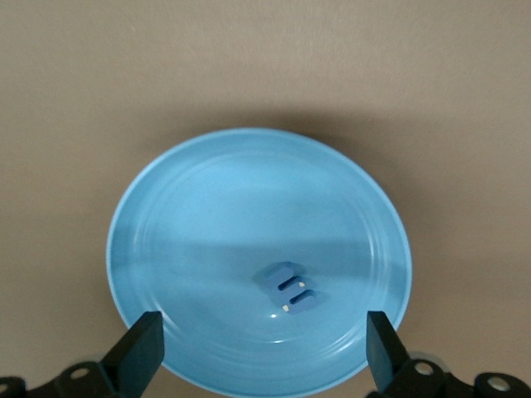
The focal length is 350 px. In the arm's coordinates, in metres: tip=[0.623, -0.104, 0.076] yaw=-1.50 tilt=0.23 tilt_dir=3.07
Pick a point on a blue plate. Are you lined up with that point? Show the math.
Blue plate: at (204, 202)
Where the gripper would land: (276, 243)
Gap right in the picture ≈ -0.047 m
Gap up in the picture ≈ 0.030 m
Picture right, in the arm's axes = (cos(yaw), sin(yaw)) = (cos(-1.50), sin(-1.50)) = (0.071, -0.997)
Picture up, in the arm's axes = (-sin(yaw), cos(yaw)) = (0.997, 0.071)
Move = gap right × picture right + gap up × picture up = -0.047 × (0.071, -0.997) + 0.030 × (0.997, 0.071) = (0.027, 0.049) m
Target = tip + move = (0.623, -0.104) + (0.027, 0.049) = (0.650, -0.055) m
Distance to move = √(0.027² + 0.049²) = 0.056 m
Lined up (within 0.02 m)? 0.056 ≥ 0.02, so no
